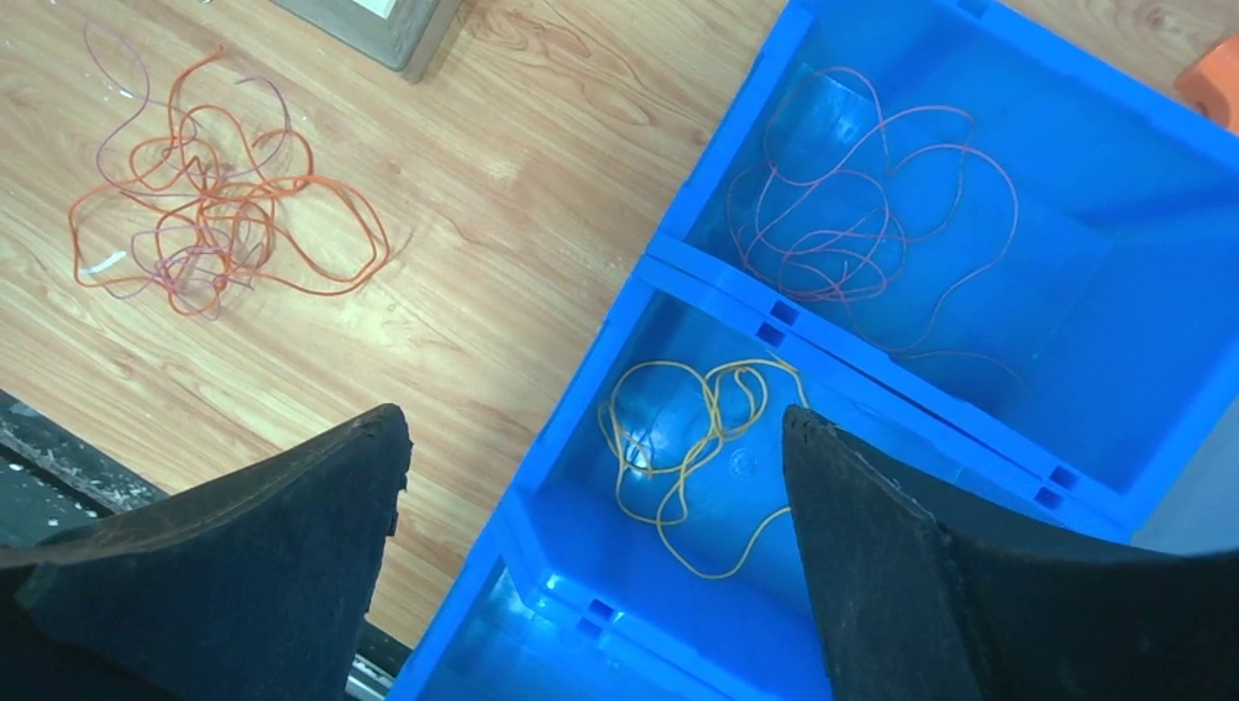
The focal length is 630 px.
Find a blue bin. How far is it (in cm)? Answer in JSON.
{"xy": [1068, 358], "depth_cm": 33.3}
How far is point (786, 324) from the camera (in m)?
0.26
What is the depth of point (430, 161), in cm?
37.6
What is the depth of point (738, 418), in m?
0.38
